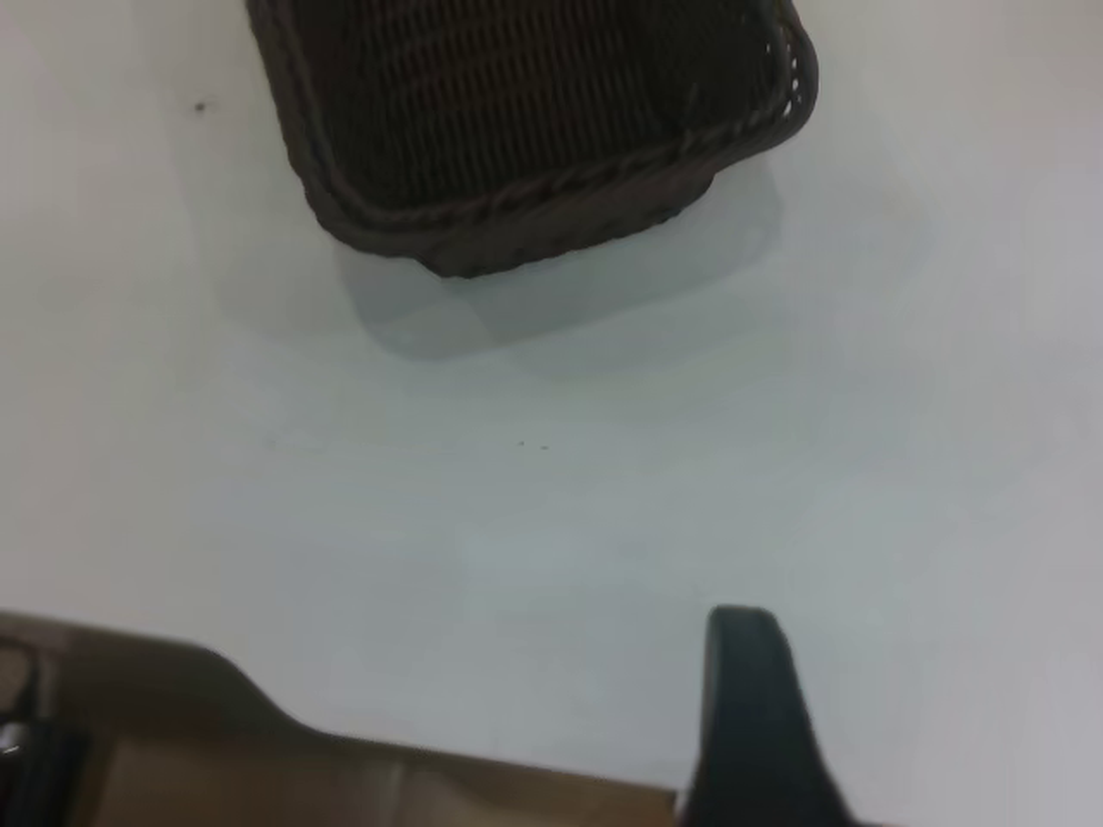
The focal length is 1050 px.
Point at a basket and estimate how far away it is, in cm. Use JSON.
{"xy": [469, 136], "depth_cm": 50.1}
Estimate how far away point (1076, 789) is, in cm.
40.9
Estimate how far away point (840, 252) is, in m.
0.489
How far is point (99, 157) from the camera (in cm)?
49.9
